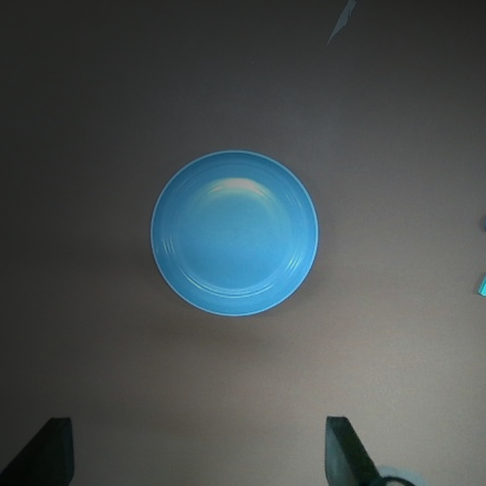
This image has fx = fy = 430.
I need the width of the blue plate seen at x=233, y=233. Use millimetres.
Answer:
197 mm
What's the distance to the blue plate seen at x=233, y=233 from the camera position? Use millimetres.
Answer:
523 mm
